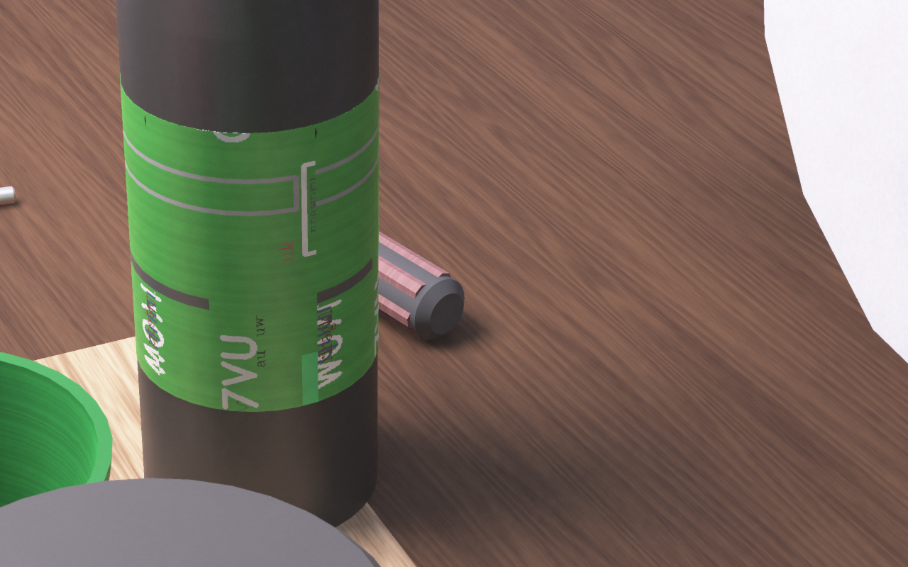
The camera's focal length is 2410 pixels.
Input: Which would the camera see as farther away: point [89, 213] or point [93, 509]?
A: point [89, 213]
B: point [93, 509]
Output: A
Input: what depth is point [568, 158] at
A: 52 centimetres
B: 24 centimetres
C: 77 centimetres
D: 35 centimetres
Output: C
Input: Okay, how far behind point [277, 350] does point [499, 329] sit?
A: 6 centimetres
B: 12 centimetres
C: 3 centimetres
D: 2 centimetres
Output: B
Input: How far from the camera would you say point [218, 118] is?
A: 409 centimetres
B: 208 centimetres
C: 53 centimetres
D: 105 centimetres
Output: C
